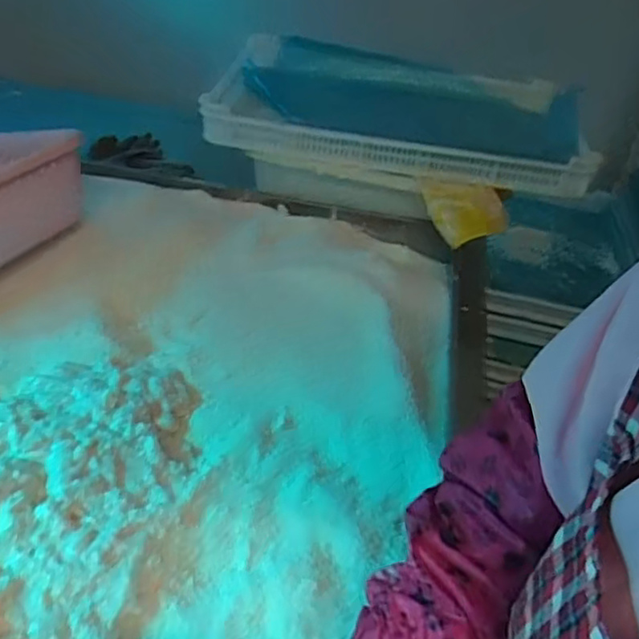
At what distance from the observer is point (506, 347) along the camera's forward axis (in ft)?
4.50

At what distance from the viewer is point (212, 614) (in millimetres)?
496

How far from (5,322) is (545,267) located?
1.20 meters

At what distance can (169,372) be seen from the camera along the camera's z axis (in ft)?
2.19

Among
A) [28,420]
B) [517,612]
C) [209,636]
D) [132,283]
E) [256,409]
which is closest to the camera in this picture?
[517,612]

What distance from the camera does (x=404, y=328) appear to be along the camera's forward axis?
77.1 cm

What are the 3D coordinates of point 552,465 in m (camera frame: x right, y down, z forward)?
(0.129, 0.080, 0.356)

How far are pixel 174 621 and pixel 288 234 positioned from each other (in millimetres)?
554

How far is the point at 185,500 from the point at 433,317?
39.3cm

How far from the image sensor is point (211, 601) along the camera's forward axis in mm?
505

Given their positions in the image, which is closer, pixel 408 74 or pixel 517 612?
pixel 517 612

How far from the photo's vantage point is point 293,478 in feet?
2.00

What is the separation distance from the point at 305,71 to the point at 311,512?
32.97 inches

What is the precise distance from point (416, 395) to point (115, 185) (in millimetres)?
587

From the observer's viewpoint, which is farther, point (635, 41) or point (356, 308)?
point (635, 41)

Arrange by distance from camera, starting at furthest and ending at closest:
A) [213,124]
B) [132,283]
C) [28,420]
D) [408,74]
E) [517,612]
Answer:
1. [408,74]
2. [213,124]
3. [132,283]
4. [28,420]
5. [517,612]

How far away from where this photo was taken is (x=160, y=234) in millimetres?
891

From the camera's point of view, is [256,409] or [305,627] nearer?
[305,627]

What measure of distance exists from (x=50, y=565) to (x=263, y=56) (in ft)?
3.23

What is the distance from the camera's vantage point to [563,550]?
0.28 meters

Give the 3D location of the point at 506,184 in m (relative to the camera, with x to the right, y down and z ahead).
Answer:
(0.273, -0.197, 0.940)

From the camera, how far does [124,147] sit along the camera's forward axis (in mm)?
1165

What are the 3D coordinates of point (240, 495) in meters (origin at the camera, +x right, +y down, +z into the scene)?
(-0.071, 0.159, 0.581)
